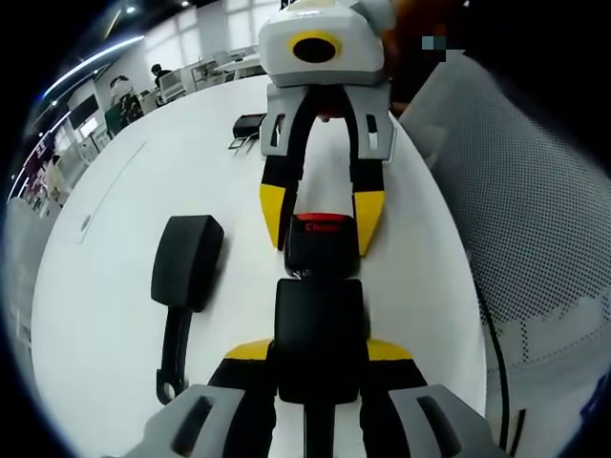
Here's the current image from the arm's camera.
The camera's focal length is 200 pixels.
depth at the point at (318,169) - 21.0 centimetres
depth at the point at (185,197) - 19.4 centimetres
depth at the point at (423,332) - 12.5 centimetres
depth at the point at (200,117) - 32.3 centimetres
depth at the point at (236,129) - 23.9 centimetres
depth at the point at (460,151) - 16.8 centimetres
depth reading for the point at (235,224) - 17.3 centimetres
